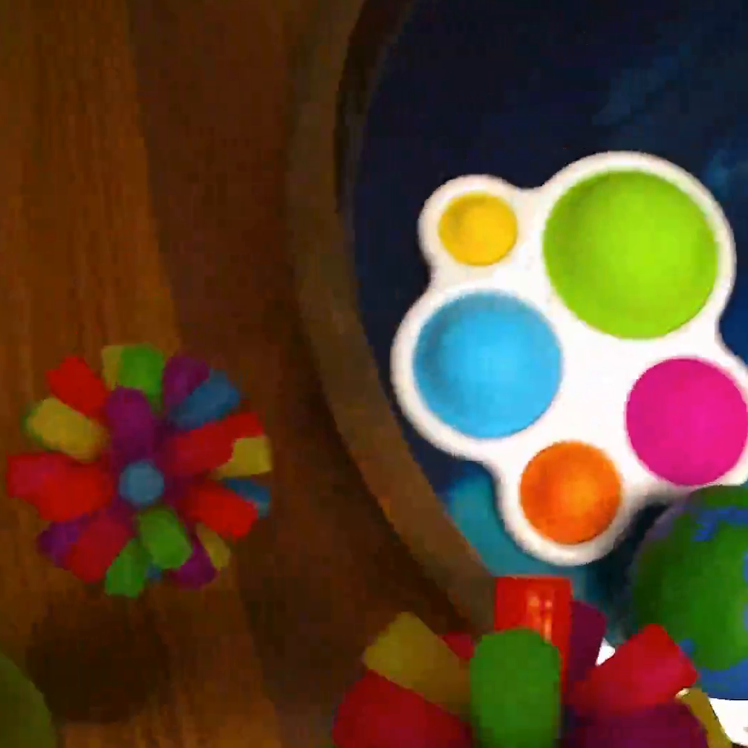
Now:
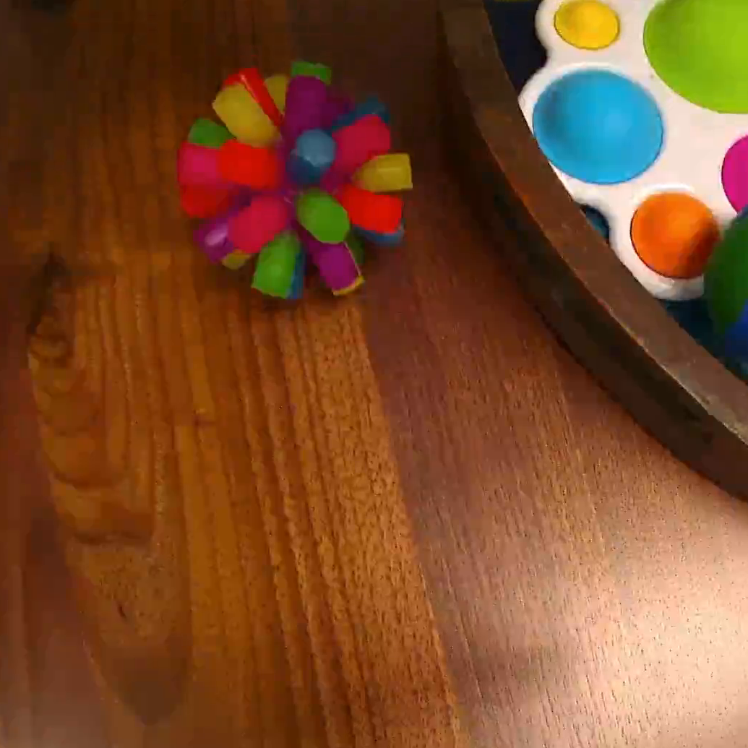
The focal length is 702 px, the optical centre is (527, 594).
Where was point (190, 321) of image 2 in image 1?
[61, 578]
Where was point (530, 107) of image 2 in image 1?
[406, 351]
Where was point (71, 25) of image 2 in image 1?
out of view
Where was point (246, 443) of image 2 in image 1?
[125, 709]
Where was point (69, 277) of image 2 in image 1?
out of view
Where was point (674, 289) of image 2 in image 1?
[573, 555]
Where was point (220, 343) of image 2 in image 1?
[93, 603]
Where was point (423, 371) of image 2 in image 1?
[305, 632]
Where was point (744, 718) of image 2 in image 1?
out of view
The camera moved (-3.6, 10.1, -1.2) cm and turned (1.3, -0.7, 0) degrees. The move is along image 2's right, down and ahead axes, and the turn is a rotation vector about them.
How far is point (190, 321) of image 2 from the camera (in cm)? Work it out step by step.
Match in image 1: (61, 578)
Lens distortion: too large to triangulate
Depth ~ 24.7 cm
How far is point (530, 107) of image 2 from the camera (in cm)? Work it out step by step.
Match in image 1: (406, 351)
Lens distortion: too large to triangulate
Depth ~ 23.9 cm
